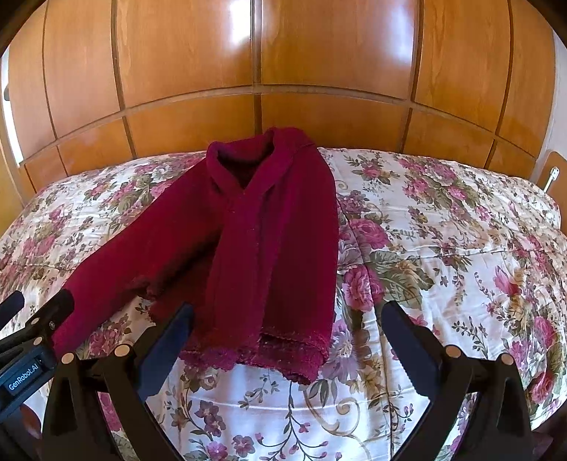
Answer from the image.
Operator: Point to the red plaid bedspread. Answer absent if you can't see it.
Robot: absent
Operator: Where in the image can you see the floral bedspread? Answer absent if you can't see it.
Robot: [434, 251]
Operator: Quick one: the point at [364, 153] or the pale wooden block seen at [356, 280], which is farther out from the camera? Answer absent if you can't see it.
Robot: absent
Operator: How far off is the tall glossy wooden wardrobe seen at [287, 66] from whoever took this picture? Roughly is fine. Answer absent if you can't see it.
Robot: Around 43 centimeters.
